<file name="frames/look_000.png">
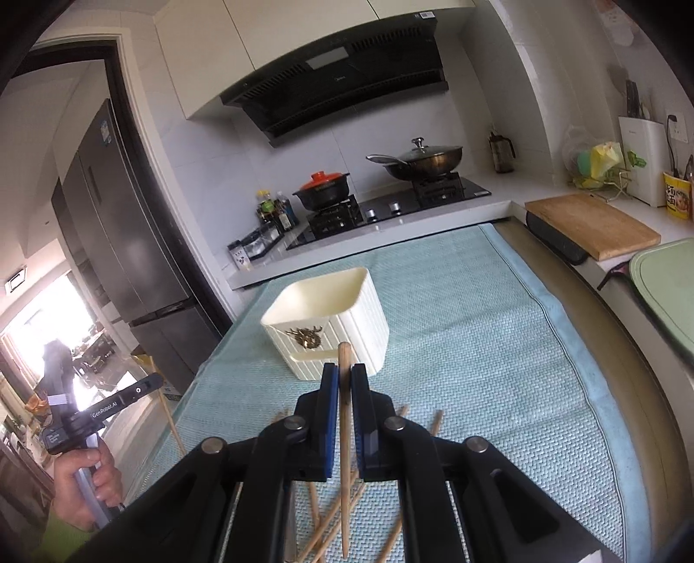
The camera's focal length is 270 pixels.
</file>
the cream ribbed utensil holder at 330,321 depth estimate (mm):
336
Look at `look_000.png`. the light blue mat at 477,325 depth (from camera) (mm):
373
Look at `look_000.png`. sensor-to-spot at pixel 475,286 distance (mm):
469
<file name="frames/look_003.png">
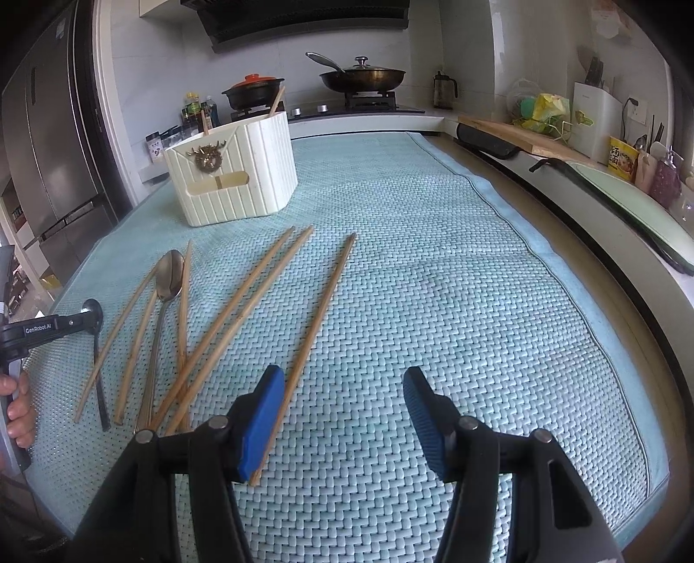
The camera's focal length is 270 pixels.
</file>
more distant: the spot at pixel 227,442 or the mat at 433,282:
mat at 433,282
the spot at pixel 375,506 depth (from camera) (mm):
100
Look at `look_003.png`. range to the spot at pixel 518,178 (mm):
361
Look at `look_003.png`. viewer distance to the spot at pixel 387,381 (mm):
152
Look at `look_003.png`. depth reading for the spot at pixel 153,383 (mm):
154
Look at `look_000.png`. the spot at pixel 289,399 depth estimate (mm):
405
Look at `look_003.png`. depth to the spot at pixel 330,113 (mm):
698
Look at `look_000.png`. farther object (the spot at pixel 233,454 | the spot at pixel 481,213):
spot at pixel 481,213
